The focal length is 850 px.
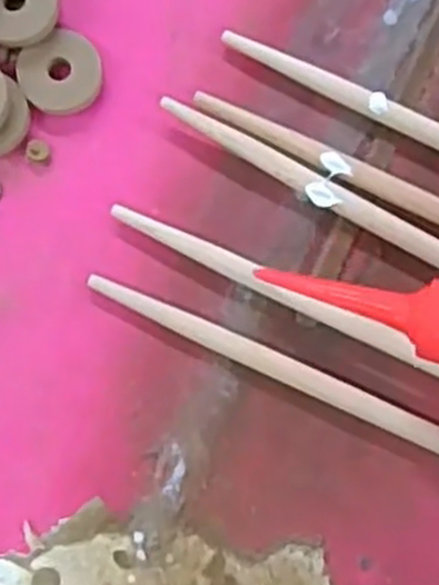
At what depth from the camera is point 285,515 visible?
35.3cm

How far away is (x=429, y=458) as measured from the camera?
1.165ft

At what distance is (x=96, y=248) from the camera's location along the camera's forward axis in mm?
353

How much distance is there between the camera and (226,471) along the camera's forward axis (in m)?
0.35

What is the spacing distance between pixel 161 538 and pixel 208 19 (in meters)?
0.22

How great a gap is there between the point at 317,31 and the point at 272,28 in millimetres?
20

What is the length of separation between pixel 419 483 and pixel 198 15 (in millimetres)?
217

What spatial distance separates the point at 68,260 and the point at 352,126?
5.27 inches

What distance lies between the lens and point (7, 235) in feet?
1.16

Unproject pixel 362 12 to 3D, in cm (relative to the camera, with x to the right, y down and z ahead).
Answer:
(6.3, -12.3, 36.7)

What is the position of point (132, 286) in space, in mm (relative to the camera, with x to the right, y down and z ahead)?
(-36, -3, 353)

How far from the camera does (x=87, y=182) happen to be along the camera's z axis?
356 millimetres

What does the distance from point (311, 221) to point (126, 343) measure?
92mm

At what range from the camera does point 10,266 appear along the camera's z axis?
352 mm

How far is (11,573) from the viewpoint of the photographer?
1.134 feet

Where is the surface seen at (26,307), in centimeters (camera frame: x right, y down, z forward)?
(-8.0, 0.6, 35.2)

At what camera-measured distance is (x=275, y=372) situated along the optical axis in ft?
1.16
